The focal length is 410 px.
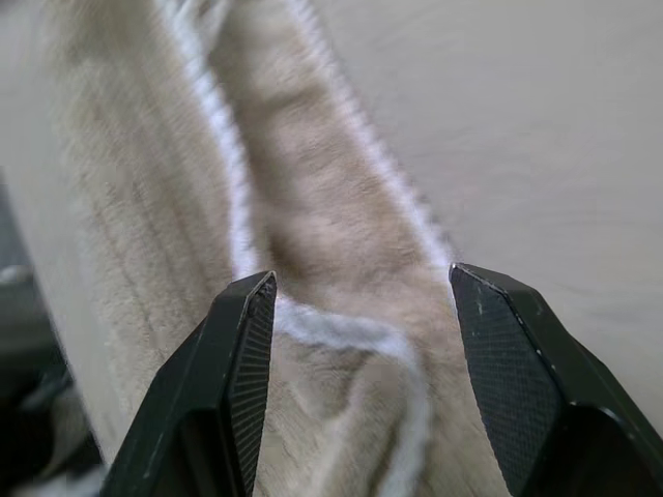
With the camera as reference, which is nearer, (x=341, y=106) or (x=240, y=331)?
(x=240, y=331)

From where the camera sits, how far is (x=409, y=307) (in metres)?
0.140

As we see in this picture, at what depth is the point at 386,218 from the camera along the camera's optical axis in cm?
15.9

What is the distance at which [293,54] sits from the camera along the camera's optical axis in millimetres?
203

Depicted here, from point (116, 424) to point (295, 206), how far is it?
0.343 ft

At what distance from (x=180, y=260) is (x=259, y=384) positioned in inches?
3.75

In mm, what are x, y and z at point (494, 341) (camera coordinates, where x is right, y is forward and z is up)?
(32, 78, -18)

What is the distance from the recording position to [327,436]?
123mm

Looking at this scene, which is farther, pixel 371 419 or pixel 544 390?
pixel 371 419

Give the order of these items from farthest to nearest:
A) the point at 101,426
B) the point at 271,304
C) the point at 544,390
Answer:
the point at 101,426, the point at 271,304, the point at 544,390

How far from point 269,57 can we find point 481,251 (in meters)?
0.138

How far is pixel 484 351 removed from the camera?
0.273 feet

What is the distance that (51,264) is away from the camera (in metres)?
0.177

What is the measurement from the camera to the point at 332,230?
159 mm

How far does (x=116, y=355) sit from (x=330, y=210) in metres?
0.099

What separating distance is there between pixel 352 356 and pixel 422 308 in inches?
1.14

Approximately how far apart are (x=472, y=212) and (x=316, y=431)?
0.097 metres

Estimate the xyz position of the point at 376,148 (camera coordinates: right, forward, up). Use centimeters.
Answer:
(2.1, 17.5, 4.3)

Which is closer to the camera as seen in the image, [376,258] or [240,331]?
[240,331]

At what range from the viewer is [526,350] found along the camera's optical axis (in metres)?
0.066

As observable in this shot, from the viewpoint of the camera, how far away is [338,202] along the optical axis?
16.5 cm

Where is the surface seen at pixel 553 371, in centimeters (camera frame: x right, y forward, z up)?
(3.4, 6.1, -1.8)

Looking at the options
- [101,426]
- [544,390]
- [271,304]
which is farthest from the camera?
[101,426]
